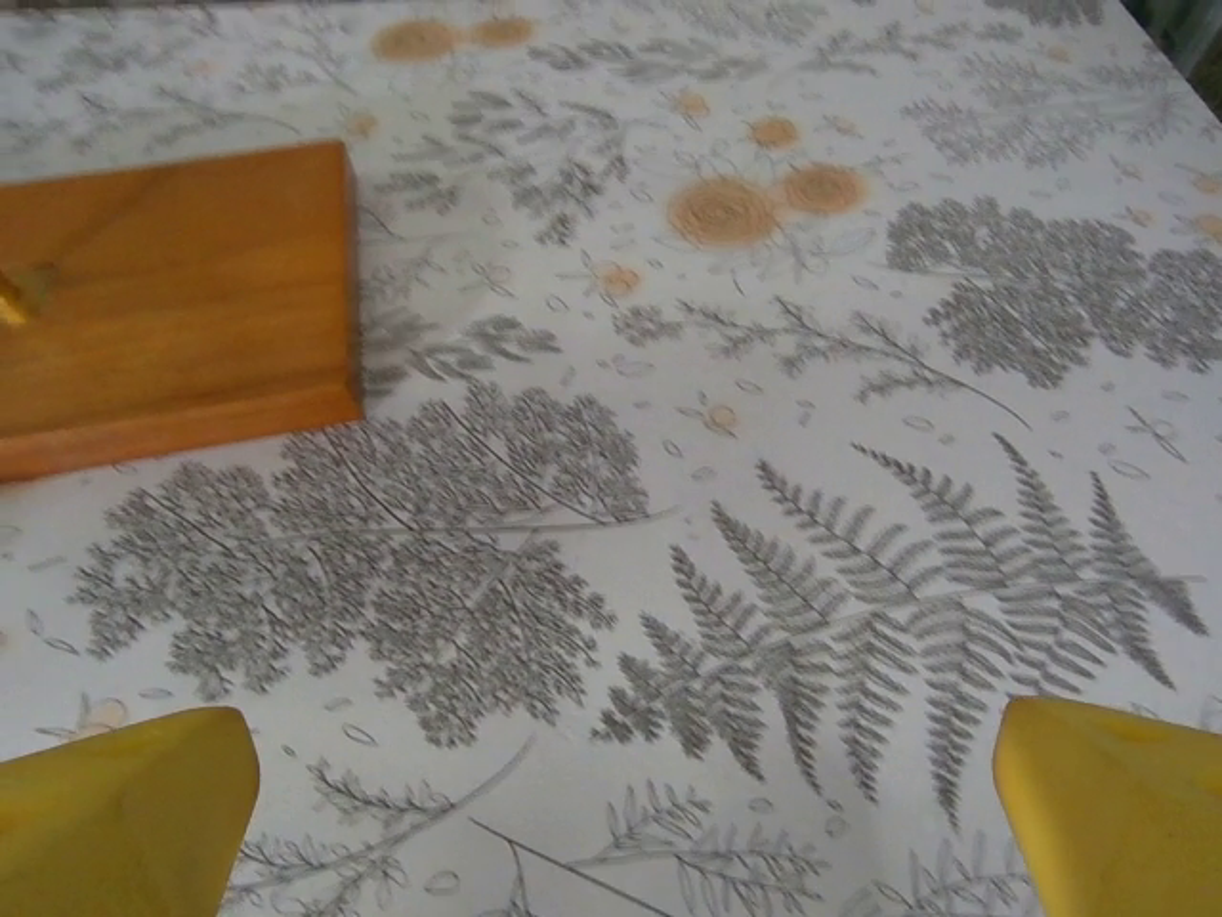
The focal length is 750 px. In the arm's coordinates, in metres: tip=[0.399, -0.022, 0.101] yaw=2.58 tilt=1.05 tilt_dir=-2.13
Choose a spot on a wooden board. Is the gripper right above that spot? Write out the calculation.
Wooden board: pixel (193, 325)
Going straight down, the gripper lands at: (629, 846)
Gap right in the picture ≈ -0.129 m
Gap up in the picture ≈ 0.140 m
Picture right, in the arm's axes = (cos(yaw), sin(yaw)) = (cos(2.58), sin(2.58)) = (-0.846, 0.533)
Picture up, in the arm's axes = (-sin(yaw), cos(yaw)) = (-0.533, -0.846)
Move = gap right * picture right + gap up * picture up = -0.129 * (-0.846, 0.533) + 0.140 * (-0.533, -0.846) = (0.035, -0.187) m
Target = tip + move = (0.399, -0.022) + (0.035, -0.187) = (0.434, -0.209) m
Distance to move = sqrt(0.035^2 + (-0.187)^2) = 0.190 m
Lined up (within 0.02 m)? 0.190 >= 0.02, so no
